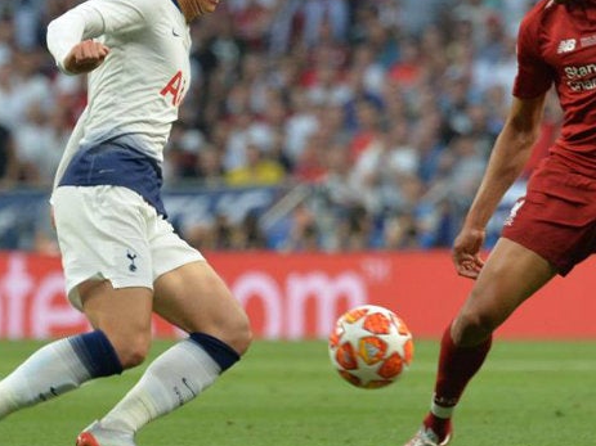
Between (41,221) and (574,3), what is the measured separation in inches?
1014

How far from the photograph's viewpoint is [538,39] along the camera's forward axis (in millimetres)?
14757

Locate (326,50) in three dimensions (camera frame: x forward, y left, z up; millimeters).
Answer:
(45361, -351, 2139)

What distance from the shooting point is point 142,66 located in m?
14.0

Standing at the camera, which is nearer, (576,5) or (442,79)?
(576,5)

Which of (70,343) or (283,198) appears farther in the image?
(283,198)

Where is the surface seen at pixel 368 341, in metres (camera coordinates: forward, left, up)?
(16.66, -0.32, -0.54)

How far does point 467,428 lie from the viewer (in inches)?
799

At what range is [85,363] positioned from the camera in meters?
13.4

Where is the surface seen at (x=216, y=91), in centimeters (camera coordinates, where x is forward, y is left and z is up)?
(4504, 100, 162)

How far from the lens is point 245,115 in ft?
144

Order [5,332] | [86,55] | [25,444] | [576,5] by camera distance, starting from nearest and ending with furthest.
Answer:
[86,55]
[576,5]
[25,444]
[5,332]

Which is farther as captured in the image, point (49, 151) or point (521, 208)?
point (49, 151)

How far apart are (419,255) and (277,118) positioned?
632 centimetres

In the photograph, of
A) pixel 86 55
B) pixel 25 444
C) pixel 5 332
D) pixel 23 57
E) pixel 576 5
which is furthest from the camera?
pixel 23 57

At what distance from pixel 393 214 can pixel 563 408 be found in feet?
54.1

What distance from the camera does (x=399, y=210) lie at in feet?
128

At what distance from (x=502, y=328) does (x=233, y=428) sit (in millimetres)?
17565

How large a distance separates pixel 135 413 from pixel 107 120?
1.13m

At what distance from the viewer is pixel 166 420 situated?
21.2 meters

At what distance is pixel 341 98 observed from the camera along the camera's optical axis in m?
43.6

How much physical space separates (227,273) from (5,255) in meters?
2.38

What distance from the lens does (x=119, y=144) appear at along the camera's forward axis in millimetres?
13946
